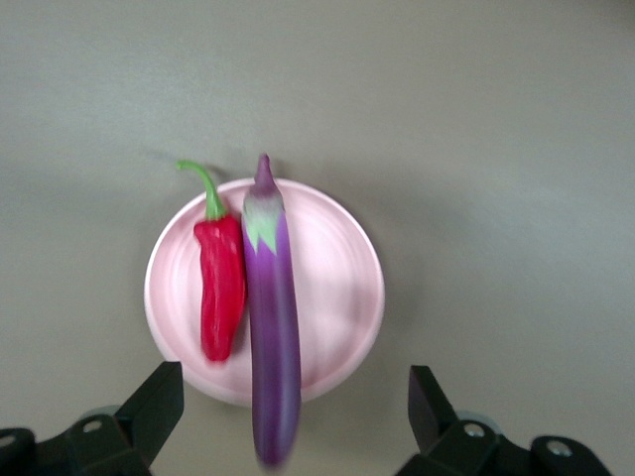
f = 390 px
Prompt: State the distance between the gripper fingertips and the chili. (Unit: centimetres) Roughly is fine.
Response: 16

Prompt: State the distance between the gripper fingertips and the eggplant. (Unit: centimetres) Roughly is fine.
Response: 14

Prompt: State the distance between the gripper fingertips and the pink plate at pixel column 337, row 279. (Unit: centimetres) Roughly is fine.
Response: 19

